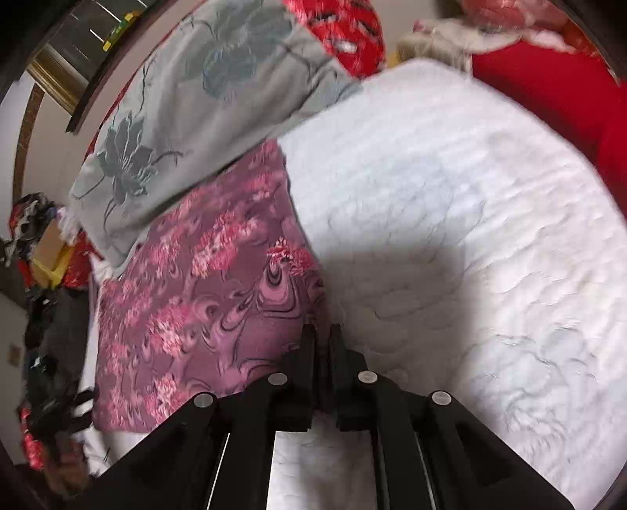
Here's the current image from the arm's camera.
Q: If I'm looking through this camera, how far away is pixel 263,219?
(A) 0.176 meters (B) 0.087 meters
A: A
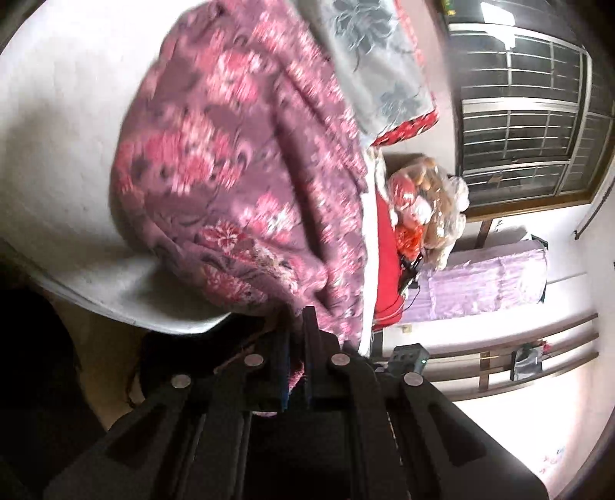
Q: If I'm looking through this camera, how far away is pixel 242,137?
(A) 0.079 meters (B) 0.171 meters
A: B
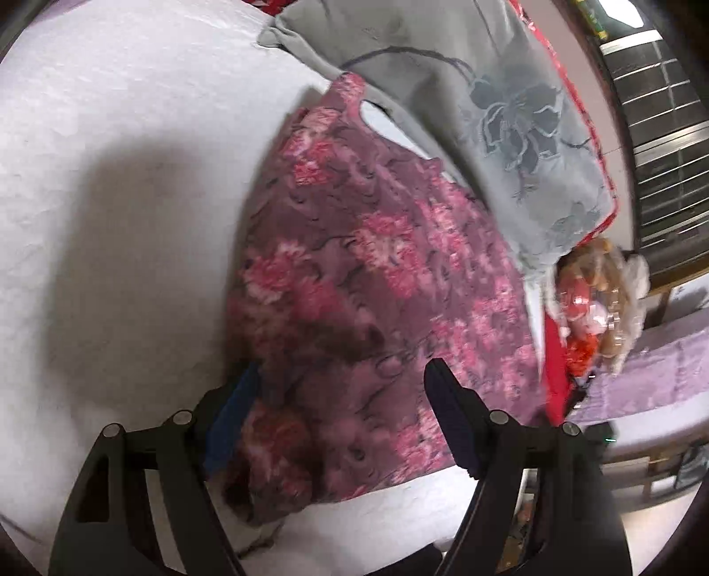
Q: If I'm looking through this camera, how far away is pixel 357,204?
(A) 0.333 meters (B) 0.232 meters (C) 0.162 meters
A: C
